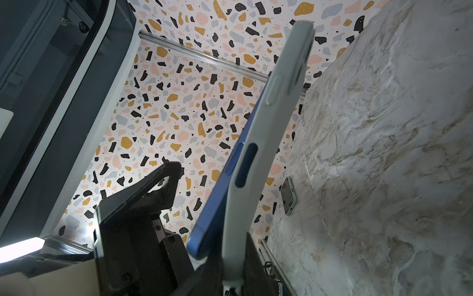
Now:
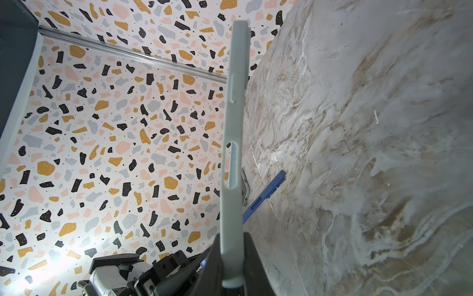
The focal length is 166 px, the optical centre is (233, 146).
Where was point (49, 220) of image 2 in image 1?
[122, 184]
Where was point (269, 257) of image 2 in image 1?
[313, 275]
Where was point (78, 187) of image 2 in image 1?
[145, 162]
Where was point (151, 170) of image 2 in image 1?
[203, 161]
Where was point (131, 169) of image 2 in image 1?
[186, 156]
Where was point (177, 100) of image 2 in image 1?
[234, 100]
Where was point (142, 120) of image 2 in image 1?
[201, 115]
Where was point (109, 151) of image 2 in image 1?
[172, 137]
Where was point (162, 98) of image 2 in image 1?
[221, 97]
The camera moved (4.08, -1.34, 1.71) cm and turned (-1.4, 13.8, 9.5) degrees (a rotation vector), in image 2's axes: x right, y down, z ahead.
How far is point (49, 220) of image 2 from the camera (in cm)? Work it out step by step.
Same point in image 1: (122, 184)
Lens distortion: small, but non-square pixels can throw off triangulation
Depth ≈ 66.3 cm
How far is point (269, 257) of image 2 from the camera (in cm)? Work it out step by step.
Same point in image 1: (313, 275)
Lens distortion: small, but non-square pixels can throw off triangulation
Depth ≈ 38.8 cm
